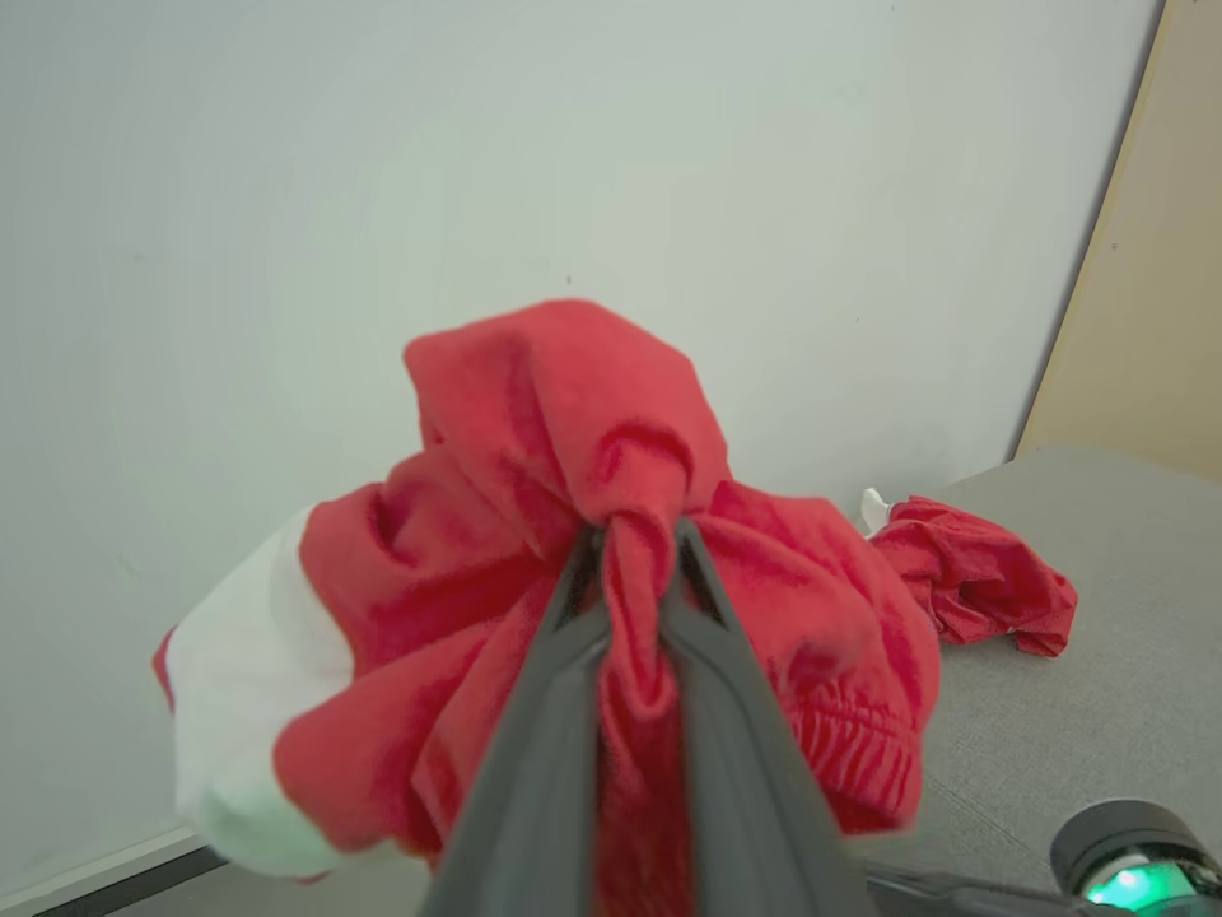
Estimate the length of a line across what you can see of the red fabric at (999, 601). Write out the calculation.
Real size ≈ 17.7 cm
Edges: (887, 523), (1065, 647)
Size in the image = √((1065 - 887)² + (647 - 523)²) = 217 px
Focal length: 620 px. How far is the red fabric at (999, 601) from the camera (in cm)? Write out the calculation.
Depth = focal length · real size / size in the image = 620 · 17.7 / 217 = 50.6 cm
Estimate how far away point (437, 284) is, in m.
0.573
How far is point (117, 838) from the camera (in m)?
0.564
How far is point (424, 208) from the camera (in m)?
0.542
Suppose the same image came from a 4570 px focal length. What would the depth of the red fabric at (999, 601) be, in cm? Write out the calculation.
Depth = focal length · real size / size in the image = 4570 · 17.7 / 217 = 372.8 cm
